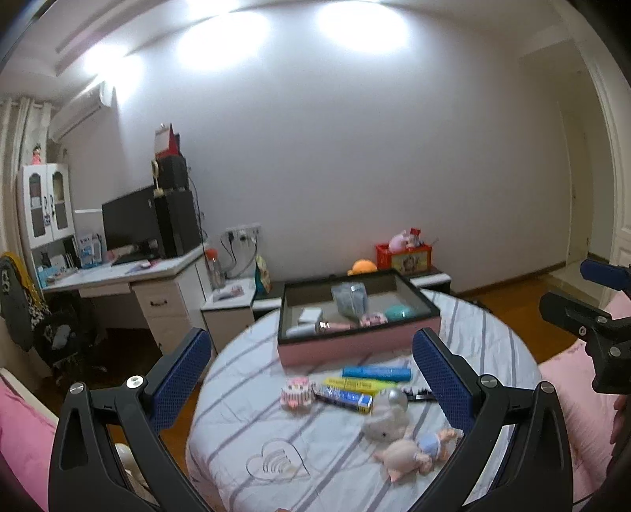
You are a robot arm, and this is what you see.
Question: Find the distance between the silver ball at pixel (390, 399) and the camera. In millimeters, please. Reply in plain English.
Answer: The distance between the lens and the silver ball at pixel (390, 399) is 237 mm.

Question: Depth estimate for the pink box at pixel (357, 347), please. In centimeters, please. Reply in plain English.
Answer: The pink box at pixel (357, 347) sits 37.1 cm from the camera.

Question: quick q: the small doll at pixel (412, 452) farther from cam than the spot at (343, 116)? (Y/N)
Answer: N

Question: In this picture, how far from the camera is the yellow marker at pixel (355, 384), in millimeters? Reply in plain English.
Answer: The distance between the lens and the yellow marker at pixel (355, 384) is 303 mm.

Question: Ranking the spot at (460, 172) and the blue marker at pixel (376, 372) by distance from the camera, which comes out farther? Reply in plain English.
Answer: Checking the spot at (460, 172) against the blue marker at pixel (376, 372), the farther from the camera turns out to be the spot at (460, 172).

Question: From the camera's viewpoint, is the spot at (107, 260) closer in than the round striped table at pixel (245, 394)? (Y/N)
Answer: N

